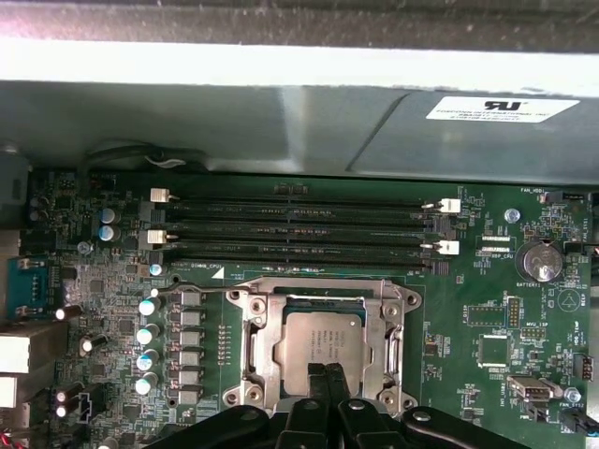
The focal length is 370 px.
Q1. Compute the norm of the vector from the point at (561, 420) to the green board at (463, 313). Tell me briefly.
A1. About 3.1 inches.

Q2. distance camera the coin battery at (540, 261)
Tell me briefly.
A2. Roughly 7.5 inches.

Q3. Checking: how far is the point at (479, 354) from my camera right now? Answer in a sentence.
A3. Its depth is about 7.7 inches.

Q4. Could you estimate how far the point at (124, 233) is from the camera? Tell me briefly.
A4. Estimated at 7.8 inches.

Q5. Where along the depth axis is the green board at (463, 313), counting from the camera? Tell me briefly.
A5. Somewhere near 7.7 inches.

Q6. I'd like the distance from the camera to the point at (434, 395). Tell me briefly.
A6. Depth: 7.7 inches.

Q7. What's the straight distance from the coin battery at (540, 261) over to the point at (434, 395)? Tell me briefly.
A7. About 3.5 inches, straight-line.

